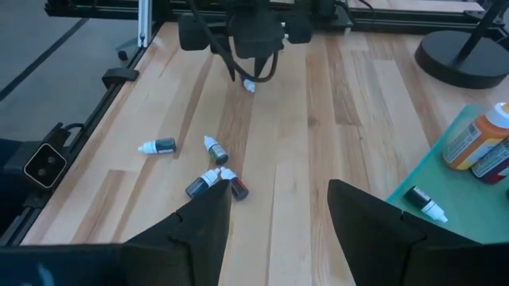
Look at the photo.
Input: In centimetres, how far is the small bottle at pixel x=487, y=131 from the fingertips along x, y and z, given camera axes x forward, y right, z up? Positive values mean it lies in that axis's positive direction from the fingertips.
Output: (18.0, 25.1, 3.4)
